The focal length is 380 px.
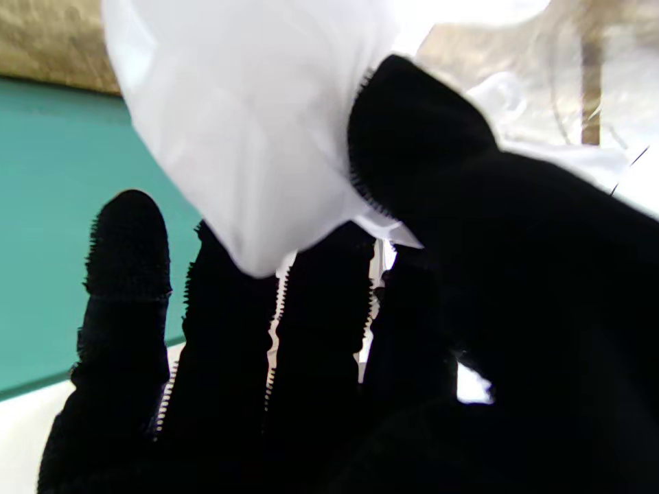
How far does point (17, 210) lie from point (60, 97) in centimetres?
6.1

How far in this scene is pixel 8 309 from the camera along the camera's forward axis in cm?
15.5

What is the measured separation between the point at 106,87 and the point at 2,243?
0.095 metres

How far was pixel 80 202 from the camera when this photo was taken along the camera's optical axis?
0.592 ft

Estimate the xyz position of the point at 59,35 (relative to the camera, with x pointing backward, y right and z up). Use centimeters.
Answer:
(-13.5, -10.5, 8.3)

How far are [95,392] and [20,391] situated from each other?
121mm

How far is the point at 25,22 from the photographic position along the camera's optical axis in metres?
0.123

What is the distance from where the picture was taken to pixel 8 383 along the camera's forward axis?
0.502ft

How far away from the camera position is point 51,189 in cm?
17.1

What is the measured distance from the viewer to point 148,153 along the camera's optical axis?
0.685 ft

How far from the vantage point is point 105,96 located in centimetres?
19.2

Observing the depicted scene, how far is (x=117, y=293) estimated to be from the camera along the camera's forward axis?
81mm

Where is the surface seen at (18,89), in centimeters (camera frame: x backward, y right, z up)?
(-16.1, -14.6, 7.4)

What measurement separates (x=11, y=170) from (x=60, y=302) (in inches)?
2.58

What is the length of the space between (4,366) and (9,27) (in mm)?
139

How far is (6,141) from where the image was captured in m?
0.157

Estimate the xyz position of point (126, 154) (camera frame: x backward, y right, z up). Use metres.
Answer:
(-0.199, -0.113, 0.052)

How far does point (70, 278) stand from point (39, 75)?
3.92 inches
